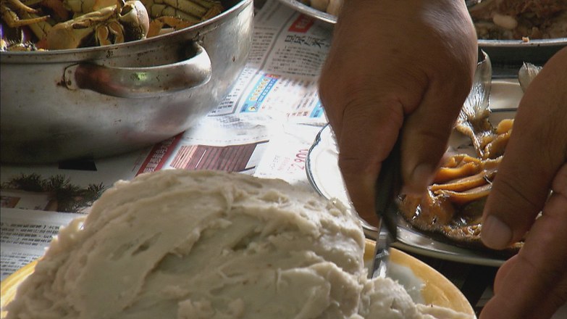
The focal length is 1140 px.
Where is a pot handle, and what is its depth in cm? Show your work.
Position in the image: (142, 77)
Endpoints: (64, 83), (210, 72)
Size in the image = sqrt((210 - 64)^2 + (83 - 72)^2) = 146 px
Real size ≈ 9.1 cm
Distance from the camera = focal length * real size / size in the image = 1140 * 9.1 / 146 = 71.1 cm
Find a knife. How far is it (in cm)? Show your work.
Position in the image: (387, 209)
Endpoints: (379, 275), (398, 139)
Size in the image = sqrt((398 - 379)^2 + (275 - 139)^2) = 137 px
Real size ≈ 7.3 cm
Distance from the camera = focal length * real size / size in the image = 1140 * 7.3 / 137 = 60.7 cm
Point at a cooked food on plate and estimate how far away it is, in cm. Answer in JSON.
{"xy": [481, 167], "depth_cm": 75.1}
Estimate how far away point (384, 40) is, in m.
0.606
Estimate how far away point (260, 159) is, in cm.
82.4
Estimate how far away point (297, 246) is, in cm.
52.2
